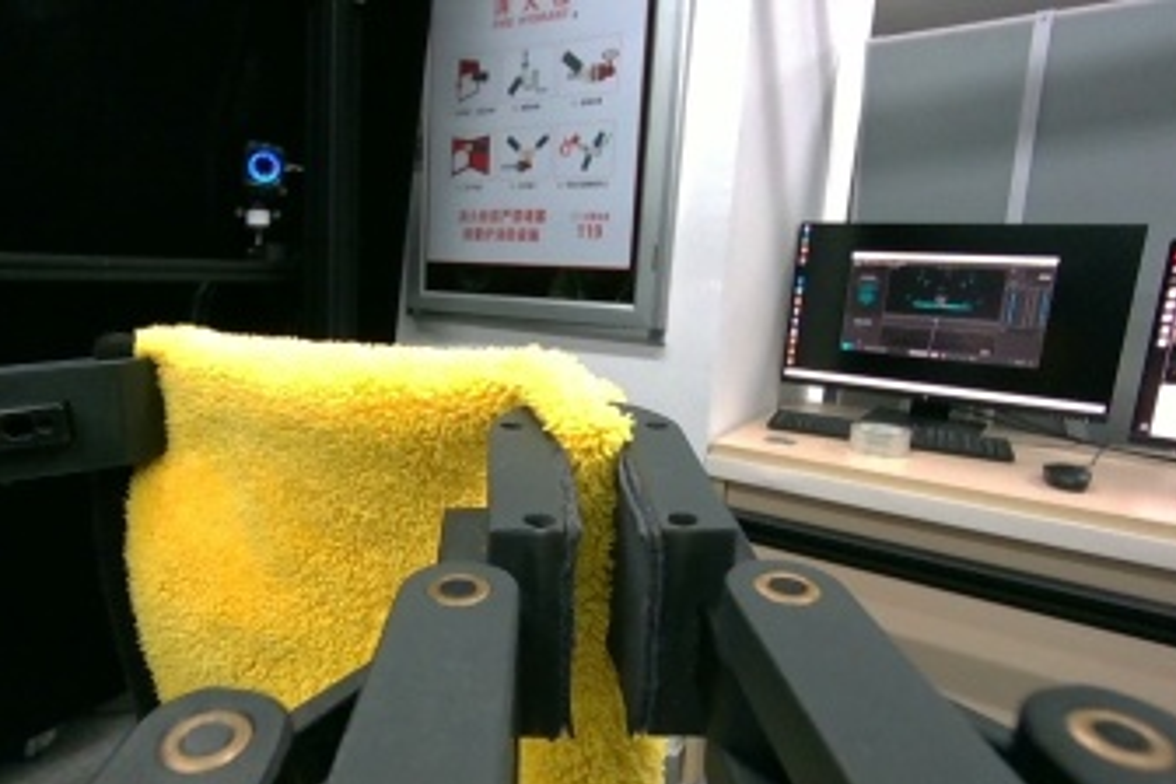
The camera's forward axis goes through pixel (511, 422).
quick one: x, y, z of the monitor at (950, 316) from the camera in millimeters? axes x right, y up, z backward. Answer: (878, 210, -1511)
